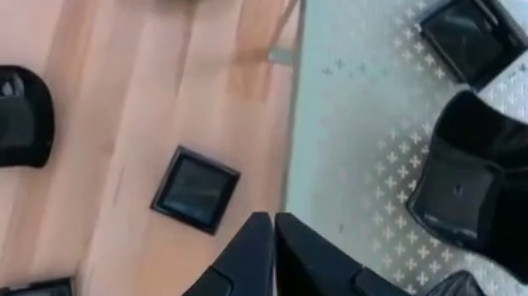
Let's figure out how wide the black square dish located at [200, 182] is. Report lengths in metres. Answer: 0.061 metres
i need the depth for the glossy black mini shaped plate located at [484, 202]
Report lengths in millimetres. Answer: 274 millimetres
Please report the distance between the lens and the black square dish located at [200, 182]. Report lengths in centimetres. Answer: 39.1 centimetres
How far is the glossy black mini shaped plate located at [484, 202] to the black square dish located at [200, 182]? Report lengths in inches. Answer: 8.8 inches
